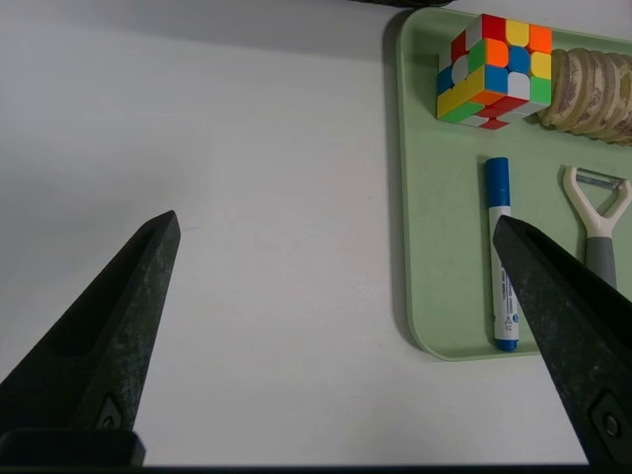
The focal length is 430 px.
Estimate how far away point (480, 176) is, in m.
0.333
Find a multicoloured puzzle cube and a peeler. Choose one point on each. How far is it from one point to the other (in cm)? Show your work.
Multicoloured puzzle cube: pixel (494, 68), depth ≈ 27.8 cm
Peeler: pixel (600, 231), depth ≈ 34.2 cm
Offset in the image plane ≈ 15.7 cm
Depth offset = 34.2 - 27.8 = 6.4 cm
Distance = √(offset in the image plane² + depth offset²) = √(15.7² + 6.4²) = 17.0 cm
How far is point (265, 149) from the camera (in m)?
0.292
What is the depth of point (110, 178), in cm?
26.4
